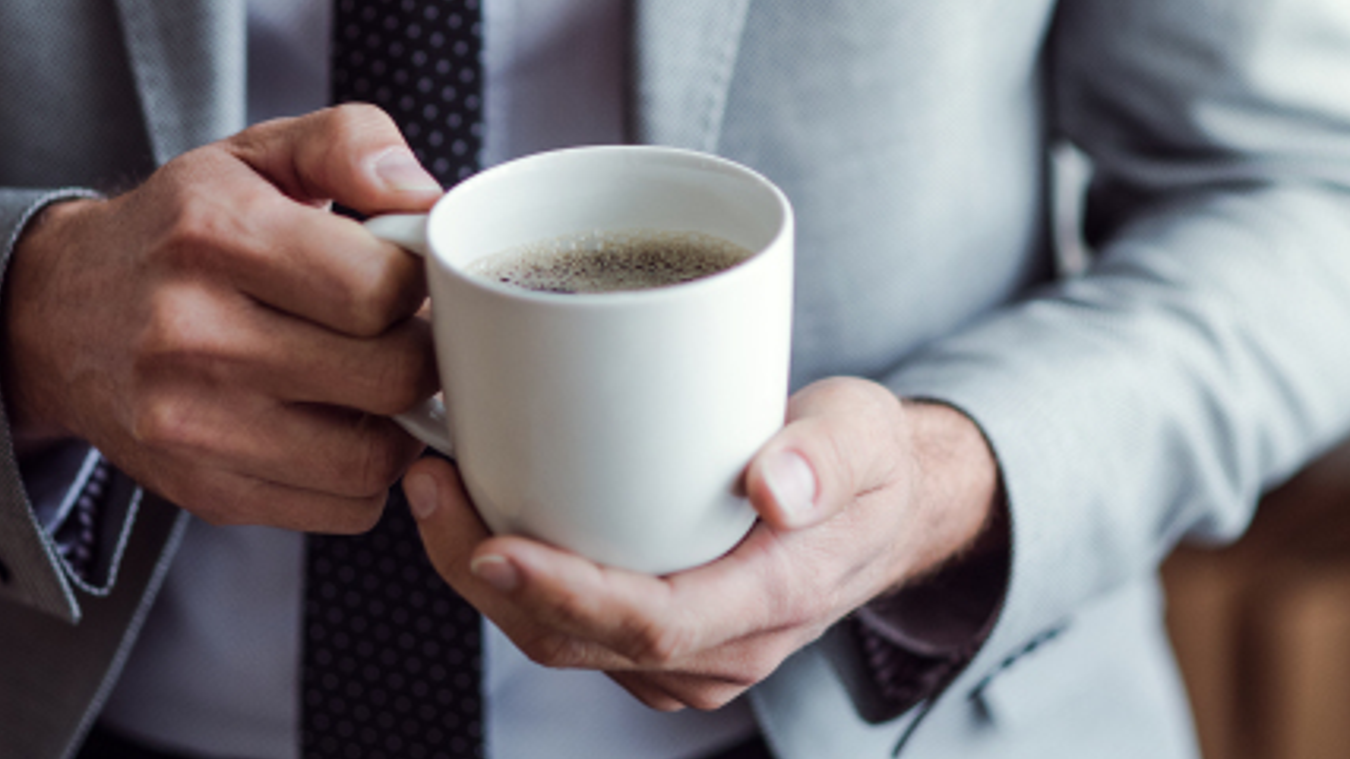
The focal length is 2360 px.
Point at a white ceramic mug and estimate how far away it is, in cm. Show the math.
Position in the image: (608, 362)
Edges: (580, 150), (640, 570)
Size in pixels = √((640 − 580)² + (570 − 150)²) = 424 px
Physical size ≈ 9.8 cm
Depth = focal length × physical size / size in pixels = 2360 × 9.8 / 424 = 54.5 cm
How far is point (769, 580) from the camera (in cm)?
56.9
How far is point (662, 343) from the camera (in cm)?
52.5
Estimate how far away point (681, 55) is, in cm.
70.5
